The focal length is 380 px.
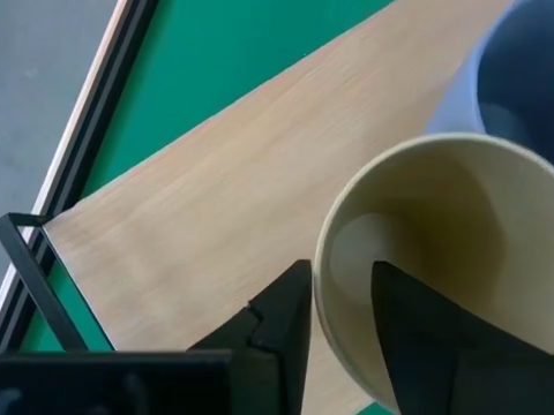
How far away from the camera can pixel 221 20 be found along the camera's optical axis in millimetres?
406

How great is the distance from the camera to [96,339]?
0.379m

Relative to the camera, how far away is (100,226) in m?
0.241

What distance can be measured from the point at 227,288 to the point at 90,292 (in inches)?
3.33

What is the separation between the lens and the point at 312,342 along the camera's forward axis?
218 mm

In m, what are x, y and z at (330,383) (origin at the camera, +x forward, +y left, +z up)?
(0.214, -0.032, -0.103)

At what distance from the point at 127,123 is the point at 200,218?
0.721 feet

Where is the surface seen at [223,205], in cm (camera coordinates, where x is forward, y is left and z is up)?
(23.6, 3.3, 0.1)

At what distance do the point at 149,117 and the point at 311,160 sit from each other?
23.6 cm

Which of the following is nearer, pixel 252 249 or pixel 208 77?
pixel 252 249

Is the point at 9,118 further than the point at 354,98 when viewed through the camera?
Yes

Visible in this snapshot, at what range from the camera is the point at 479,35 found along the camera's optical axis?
0.762 feet

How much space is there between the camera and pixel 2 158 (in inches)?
58.35

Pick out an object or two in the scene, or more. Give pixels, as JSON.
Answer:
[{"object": "cream-tan cup", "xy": [468, 265]}]

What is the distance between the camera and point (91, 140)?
395mm

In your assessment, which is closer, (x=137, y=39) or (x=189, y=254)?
(x=189, y=254)

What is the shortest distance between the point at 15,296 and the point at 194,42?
311mm

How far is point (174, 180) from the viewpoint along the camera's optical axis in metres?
0.241
